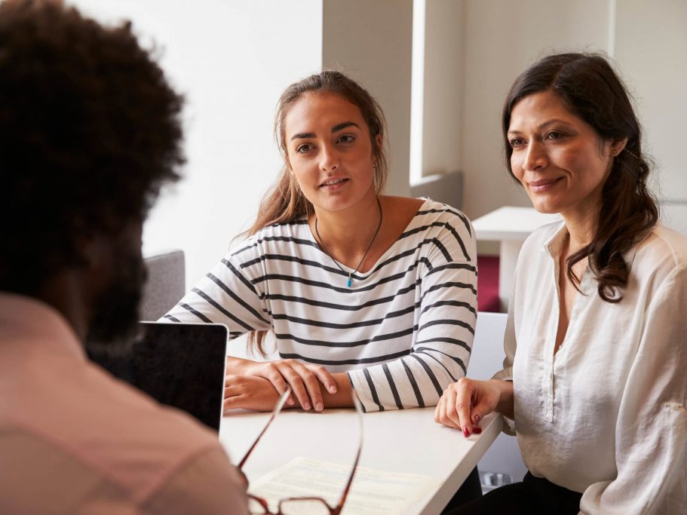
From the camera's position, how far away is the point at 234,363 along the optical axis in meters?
1.48

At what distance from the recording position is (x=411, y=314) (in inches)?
61.8

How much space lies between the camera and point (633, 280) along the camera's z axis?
1.32 metres

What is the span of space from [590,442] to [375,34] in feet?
6.60

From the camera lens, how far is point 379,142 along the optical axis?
1774 mm

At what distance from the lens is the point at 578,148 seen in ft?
4.61

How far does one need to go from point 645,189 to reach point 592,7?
143 inches

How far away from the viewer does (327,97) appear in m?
1.64

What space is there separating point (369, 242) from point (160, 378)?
2.26ft

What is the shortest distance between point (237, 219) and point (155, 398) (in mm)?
1690

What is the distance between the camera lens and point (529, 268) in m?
1.54

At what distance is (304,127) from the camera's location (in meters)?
1.62

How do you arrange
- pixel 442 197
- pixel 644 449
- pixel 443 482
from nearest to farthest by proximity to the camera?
pixel 443 482, pixel 644 449, pixel 442 197

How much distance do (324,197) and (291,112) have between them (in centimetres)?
20

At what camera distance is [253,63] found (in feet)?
8.59

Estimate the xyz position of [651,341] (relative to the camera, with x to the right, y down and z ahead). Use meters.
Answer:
(0.48, 0.13, 1.25)

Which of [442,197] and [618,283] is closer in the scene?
[618,283]

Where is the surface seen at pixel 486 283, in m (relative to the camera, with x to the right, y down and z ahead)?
(0.70, 0.13, 3.96)

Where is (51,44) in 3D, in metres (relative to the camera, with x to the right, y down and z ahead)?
(-0.17, -0.12, 0.47)

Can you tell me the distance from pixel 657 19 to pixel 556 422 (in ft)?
10.9

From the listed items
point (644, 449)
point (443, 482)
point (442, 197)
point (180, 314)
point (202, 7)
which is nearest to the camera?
point (443, 482)

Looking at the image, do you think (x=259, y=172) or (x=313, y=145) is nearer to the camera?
(x=313, y=145)

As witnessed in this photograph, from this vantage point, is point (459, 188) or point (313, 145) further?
point (459, 188)
